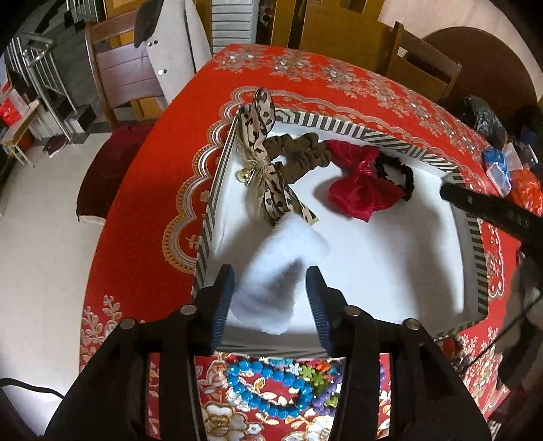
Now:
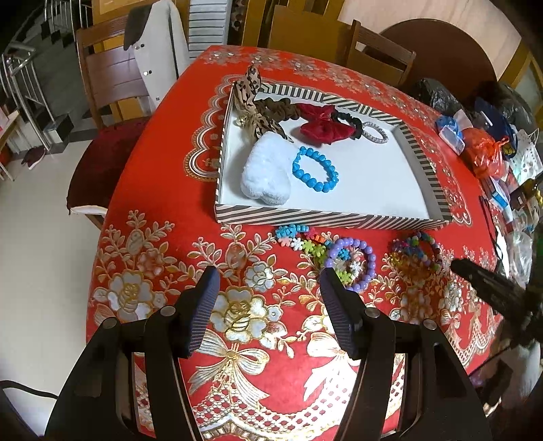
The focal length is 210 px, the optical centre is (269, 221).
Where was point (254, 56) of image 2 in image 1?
[278, 59]
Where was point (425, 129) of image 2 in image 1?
[473, 166]
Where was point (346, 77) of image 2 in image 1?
[390, 93]
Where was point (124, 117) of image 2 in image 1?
[145, 113]
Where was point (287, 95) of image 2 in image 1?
[316, 127]
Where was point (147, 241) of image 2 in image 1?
hidden
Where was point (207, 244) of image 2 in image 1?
hidden
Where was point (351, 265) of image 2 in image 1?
hidden
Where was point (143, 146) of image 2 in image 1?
[121, 201]
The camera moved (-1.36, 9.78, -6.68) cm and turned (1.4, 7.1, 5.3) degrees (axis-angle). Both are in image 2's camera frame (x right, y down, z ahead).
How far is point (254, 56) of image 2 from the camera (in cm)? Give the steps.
In image 1: (278, 59)
Lens distortion: too large to triangulate
Depth by eye ~ 40.8 cm
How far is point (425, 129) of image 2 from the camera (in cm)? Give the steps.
In image 1: (473, 166)
Lens distortion: too large to triangulate
Depth by eye ~ 42.5 cm
